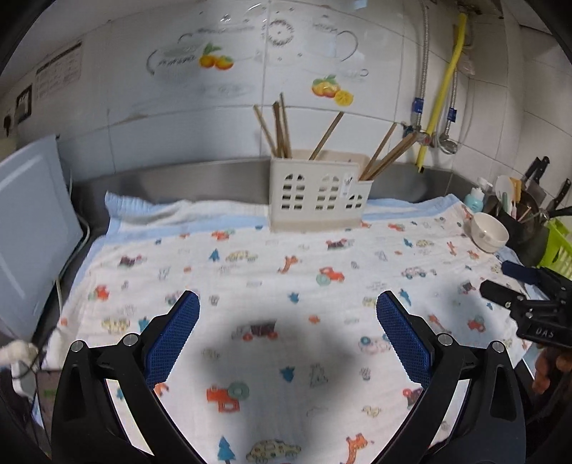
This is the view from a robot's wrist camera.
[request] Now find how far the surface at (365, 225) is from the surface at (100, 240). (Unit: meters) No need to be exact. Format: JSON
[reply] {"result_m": 0.57}
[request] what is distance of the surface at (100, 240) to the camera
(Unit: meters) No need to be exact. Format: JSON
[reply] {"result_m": 0.34}
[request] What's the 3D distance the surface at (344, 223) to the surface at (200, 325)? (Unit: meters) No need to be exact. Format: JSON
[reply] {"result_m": 0.32}
